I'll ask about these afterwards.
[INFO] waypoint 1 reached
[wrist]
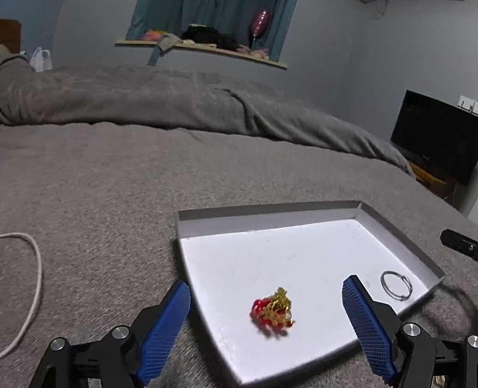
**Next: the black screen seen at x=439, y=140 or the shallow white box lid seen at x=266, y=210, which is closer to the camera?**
The shallow white box lid

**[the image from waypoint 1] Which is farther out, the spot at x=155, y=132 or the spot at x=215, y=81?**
The spot at x=215, y=81

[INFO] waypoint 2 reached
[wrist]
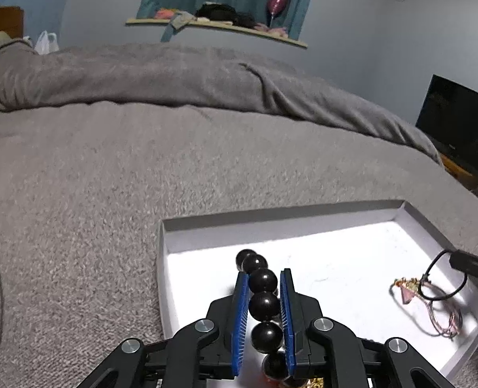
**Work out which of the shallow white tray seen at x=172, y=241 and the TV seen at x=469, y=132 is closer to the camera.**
The shallow white tray

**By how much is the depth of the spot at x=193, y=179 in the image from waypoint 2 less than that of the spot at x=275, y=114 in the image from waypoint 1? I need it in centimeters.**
44.0 centimeters

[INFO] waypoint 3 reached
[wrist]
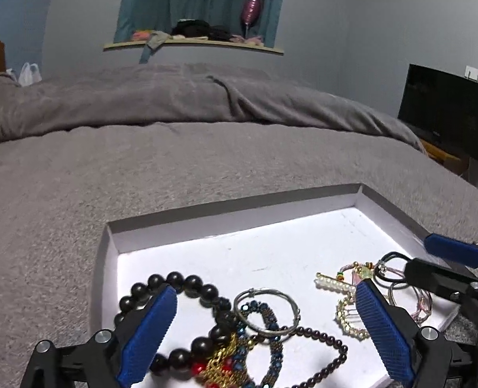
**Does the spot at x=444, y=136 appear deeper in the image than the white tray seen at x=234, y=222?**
Yes

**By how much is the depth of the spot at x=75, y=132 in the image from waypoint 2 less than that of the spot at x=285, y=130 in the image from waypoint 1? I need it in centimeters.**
36.4 centimeters

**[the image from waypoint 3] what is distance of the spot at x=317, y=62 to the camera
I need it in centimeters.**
212.5 centimeters

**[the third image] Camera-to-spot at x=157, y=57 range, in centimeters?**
181.5 centimeters

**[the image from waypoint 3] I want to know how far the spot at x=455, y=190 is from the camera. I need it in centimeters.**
40.6 centimeters

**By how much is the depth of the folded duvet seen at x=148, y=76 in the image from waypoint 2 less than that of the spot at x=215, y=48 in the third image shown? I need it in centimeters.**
135.6 centimeters

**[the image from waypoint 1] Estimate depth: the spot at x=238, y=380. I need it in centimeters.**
10.5 centimeters

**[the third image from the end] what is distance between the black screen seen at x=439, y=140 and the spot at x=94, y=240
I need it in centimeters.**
174.1 centimeters

